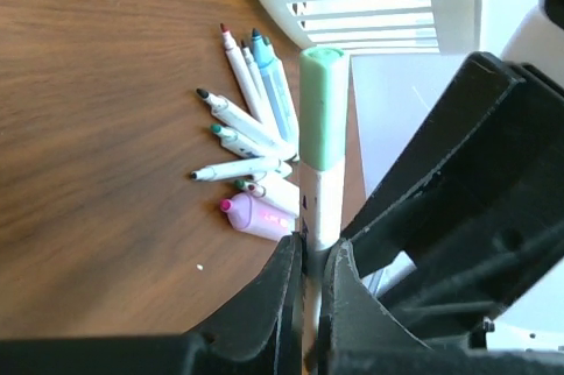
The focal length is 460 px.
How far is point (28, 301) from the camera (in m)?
0.150
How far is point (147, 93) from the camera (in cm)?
21.4
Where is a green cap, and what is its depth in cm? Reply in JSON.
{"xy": [325, 66], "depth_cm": 10.5}
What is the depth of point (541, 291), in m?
0.676
